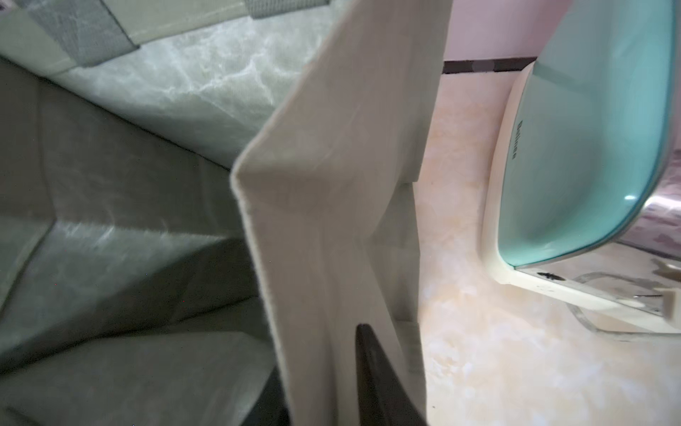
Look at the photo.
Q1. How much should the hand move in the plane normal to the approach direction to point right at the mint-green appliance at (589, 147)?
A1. 16.8 cm right, 4.9 cm up

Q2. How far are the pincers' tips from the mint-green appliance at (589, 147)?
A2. 19.9 cm

